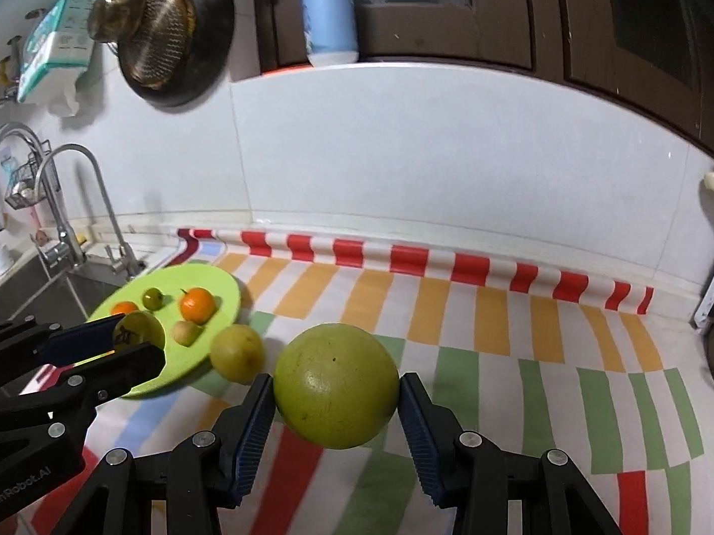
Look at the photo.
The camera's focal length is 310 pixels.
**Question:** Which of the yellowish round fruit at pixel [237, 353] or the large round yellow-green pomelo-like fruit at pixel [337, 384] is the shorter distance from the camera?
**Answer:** The large round yellow-green pomelo-like fruit.

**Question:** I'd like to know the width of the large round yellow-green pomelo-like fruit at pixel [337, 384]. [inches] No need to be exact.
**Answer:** 2 in.

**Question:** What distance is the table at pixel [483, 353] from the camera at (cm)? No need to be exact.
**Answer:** 27 cm.

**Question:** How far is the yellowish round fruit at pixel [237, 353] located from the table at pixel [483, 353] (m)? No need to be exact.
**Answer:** 0.22 m.

